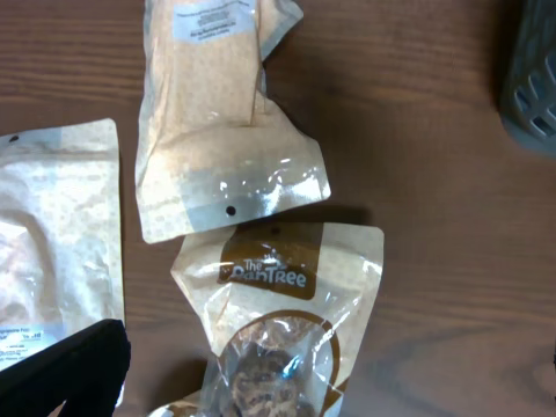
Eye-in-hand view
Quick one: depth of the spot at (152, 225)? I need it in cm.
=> Approximately 30.7cm.
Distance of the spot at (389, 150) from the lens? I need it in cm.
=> Approximately 31.3cm.
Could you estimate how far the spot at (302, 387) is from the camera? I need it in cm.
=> Approximately 26.3cm.
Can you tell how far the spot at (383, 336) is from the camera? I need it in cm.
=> Approximately 28.7cm.
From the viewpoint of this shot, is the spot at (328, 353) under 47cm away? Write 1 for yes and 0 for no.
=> 1
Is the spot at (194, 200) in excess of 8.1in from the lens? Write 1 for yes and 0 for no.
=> 1
